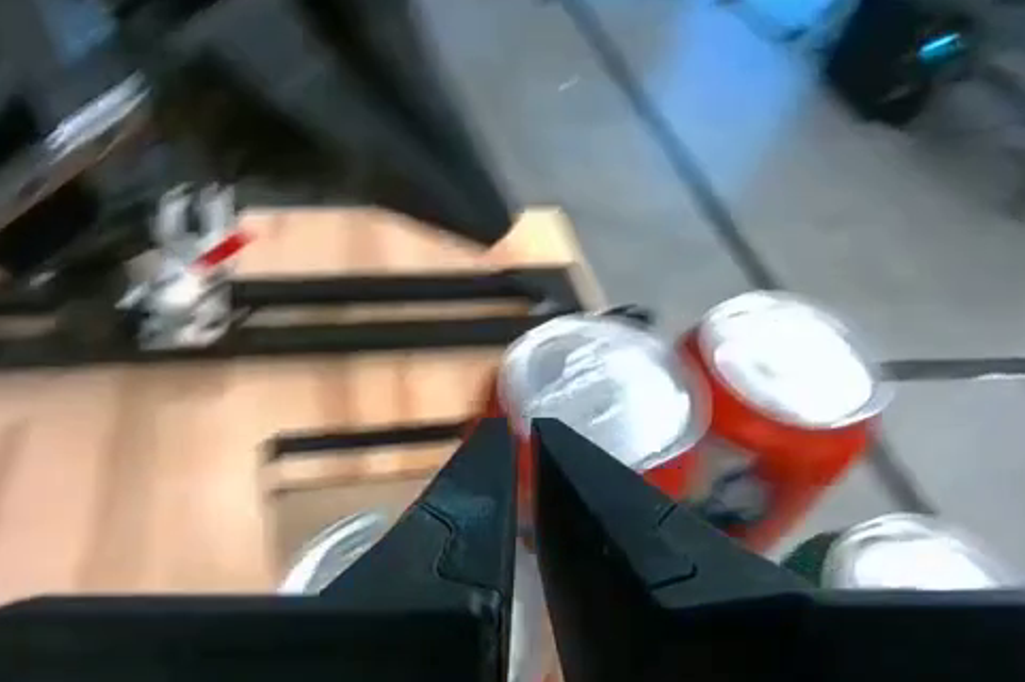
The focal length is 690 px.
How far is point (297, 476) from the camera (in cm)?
46.2
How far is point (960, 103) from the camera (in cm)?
301.5
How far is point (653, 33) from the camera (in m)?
3.391
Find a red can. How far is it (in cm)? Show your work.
Pixel: (783, 365)
Edge pixels: (687, 333), (835, 480)
Span in pixels = √((835 - 687)² + (480 - 333)²) = 209 px
True span ≈ 6.1 cm
Depth = focal length · true span / span in pixels = 690 · 6.1 / 209 = 20.1 cm
